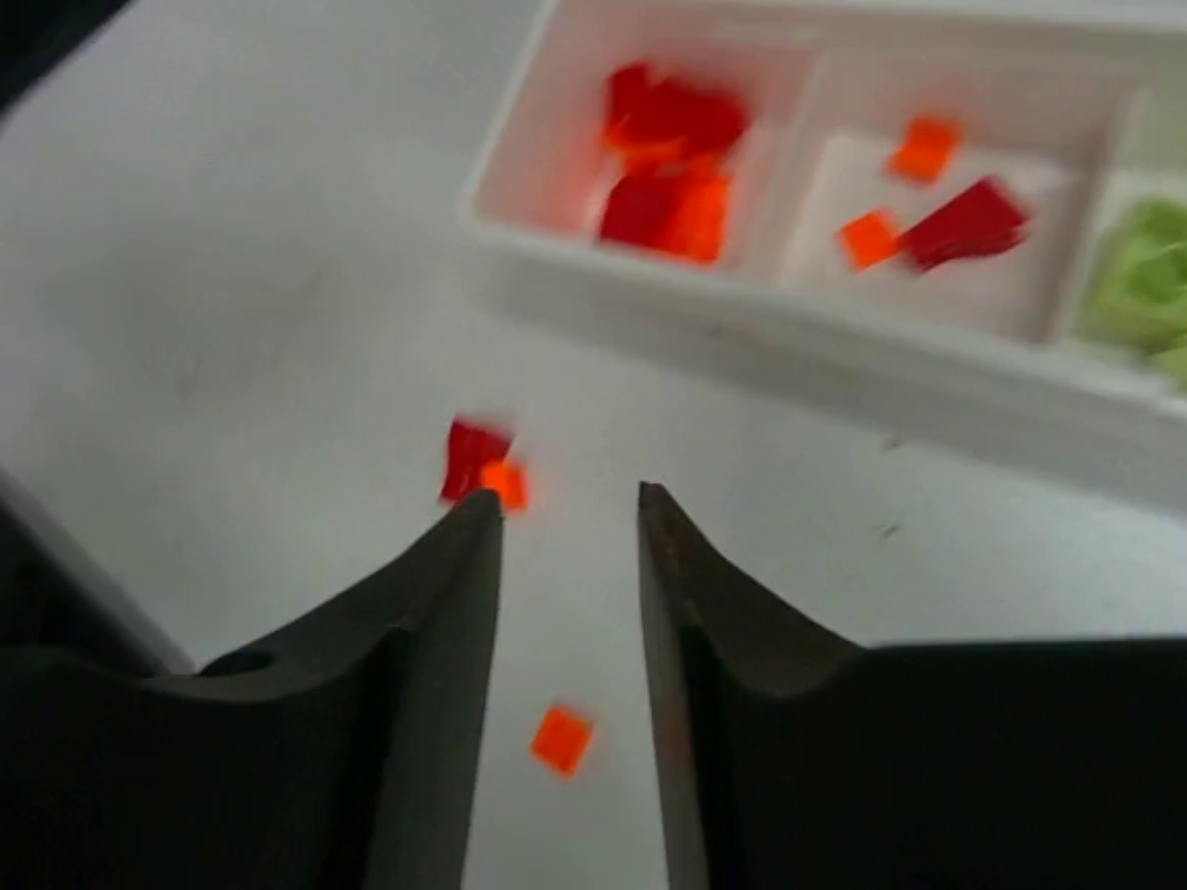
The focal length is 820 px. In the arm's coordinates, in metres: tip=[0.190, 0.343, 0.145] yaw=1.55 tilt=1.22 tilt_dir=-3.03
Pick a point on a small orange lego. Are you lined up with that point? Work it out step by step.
Small orange lego: pixel (563, 735)
Going straight down, the gripper lands at: (723, 572)
Offset right in the image ≈ -0.055 m
Offset up in the image ≈ -0.049 m
Image right, in the arm's axes = (cos(yaw), sin(yaw)) = (cos(1.55), sin(1.55)) = (0.021, 1.000)
Image up, in the arm's axes = (-sin(yaw), cos(yaw)) = (-1.000, 0.021)
Move = offset right × image right + offset up × image up = -0.055 × (0.021, 1.000) + (-0.049) × (-1.000, 0.021) = (0.048, -0.056) m
Target = tip + move = (0.190, 0.343) + (0.048, -0.056) = (0.238, 0.287) m
Length of the move = √(0.048² + (-0.056)²) = 0.074 m
Lined up (within 0.02 m)? 0.074 ≥ 0.02, so no
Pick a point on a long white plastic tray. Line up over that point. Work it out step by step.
Long white plastic tray: pixel (1098, 110)
Going straight down, the gripper lands at: (723, 572)
Offset right in the image ≈ 0.124 m
Offset up in the image ≈ 0.124 m
Image right, in the arm's axes = (cos(yaw), sin(yaw)) = (cos(1.55), sin(1.55)) = (0.021, 1.000)
Image up, in the arm's axes = (-sin(yaw), cos(yaw)) = (-1.000, 0.021)
Move = offset right × image right + offset up × image up = 0.124 × (0.021, 1.000) + 0.124 × (-1.000, 0.021) = (-0.121, 0.127) m
Target = tip + move = (0.190, 0.343) + (-0.121, 0.127) = (0.069, 0.470) m
Length of the move = √((-0.121)² + 0.127²) = 0.175 m
Lined up to begin with (within 0.02 m)? 0.175 ≥ 0.02, so no
